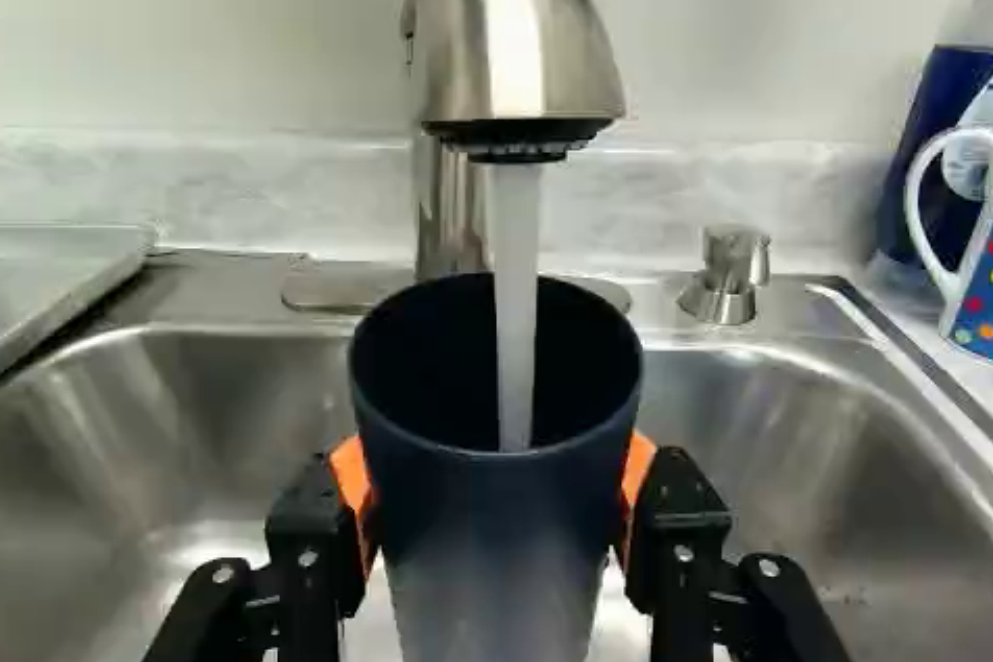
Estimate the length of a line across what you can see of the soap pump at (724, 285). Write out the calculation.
Real size ≈ 7.0 cm
Edges: (710, 323), (747, 228)
Size in the image = √((747 - 710)² + (323 - 228)²) = 102 px
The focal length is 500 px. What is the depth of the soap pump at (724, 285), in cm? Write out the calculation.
Distance = focal length × real size / size in the image = 500 × 7.0 / 102 = 34.3 cm
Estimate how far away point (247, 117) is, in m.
0.42
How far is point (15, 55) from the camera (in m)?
0.40
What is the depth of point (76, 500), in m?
0.34
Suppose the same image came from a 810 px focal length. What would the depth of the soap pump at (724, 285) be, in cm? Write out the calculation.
Distance = focal length × real size / size in the image = 810 × 7.0 / 102 = 55.6 cm
